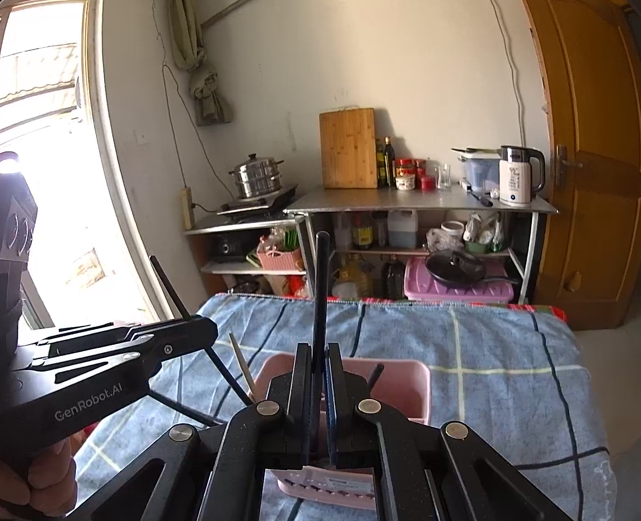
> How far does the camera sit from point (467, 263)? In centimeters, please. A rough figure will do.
Approx. 119 cm.
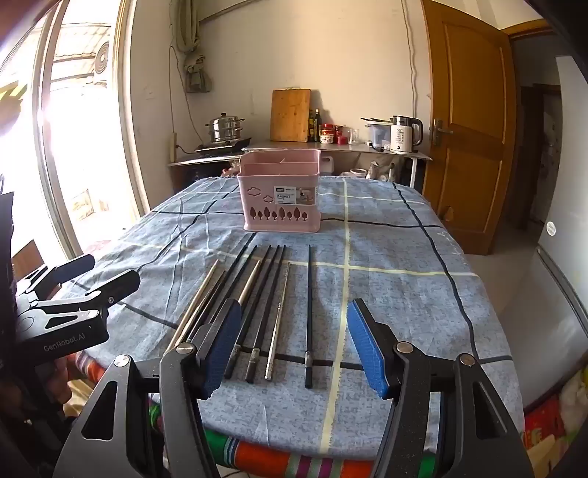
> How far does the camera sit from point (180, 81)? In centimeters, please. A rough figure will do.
Approx. 130 cm.
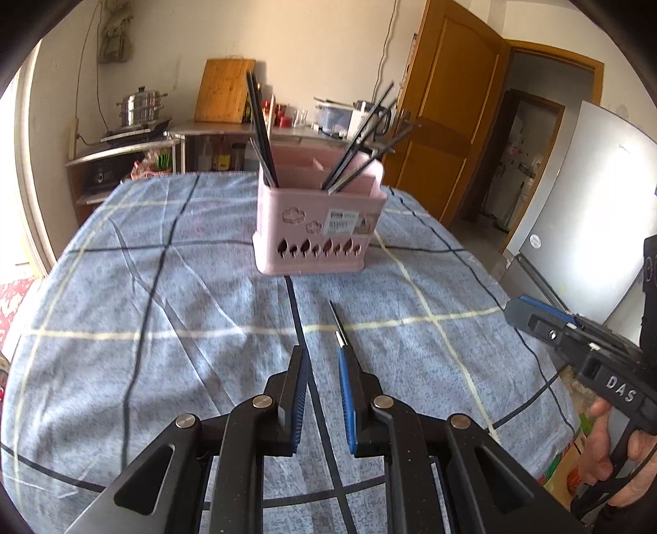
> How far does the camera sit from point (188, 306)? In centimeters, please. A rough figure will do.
Approx. 24 cm.
